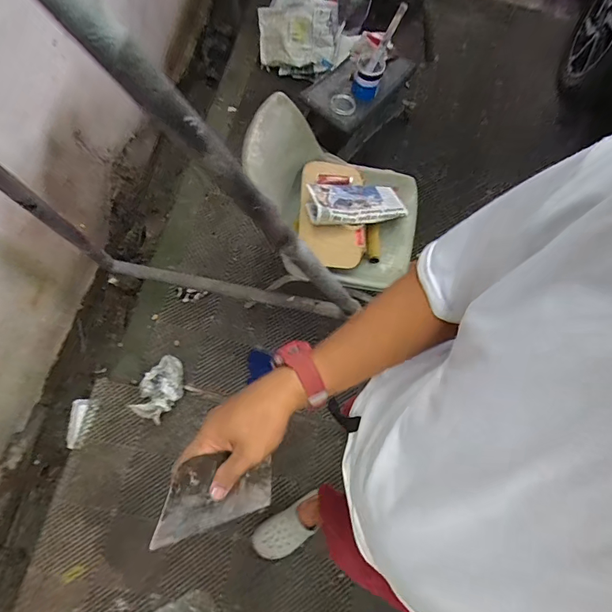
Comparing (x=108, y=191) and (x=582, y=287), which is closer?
(x=582, y=287)

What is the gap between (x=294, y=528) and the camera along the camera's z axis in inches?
51.42

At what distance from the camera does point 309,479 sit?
4.571 feet

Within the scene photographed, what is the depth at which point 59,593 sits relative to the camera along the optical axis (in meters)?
1.250

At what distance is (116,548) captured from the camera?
4.225ft

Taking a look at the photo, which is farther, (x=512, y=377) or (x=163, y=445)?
(x=163, y=445)

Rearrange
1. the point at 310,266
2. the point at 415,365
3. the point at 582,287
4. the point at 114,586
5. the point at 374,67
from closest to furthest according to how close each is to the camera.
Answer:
the point at 582,287, the point at 415,365, the point at 310,266, the point at 114,586, the point at 374,67

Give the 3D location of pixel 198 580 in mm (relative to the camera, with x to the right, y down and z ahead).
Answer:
(-348, 885, 1309)

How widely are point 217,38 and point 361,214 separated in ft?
4.860

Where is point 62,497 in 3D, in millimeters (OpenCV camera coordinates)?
(-799, 629, 1328)

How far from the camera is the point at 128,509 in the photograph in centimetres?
132.6

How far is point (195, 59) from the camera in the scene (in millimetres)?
2114

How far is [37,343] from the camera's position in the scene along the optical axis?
136.5cm

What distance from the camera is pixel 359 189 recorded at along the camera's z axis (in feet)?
4.300

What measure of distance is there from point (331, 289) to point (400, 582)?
2.319 feet

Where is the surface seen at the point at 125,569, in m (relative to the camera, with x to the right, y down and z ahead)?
(-0.571, 0.833, 1.282)

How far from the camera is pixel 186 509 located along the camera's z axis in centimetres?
42.7

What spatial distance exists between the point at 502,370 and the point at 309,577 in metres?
1.334

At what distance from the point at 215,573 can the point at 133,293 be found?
1142 millimetres

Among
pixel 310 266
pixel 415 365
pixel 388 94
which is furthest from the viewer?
pixel 388 94

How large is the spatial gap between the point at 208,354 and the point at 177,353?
0.375 ft

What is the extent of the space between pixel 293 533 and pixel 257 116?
1271mm

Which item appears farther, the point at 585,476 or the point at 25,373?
the point at 25,373
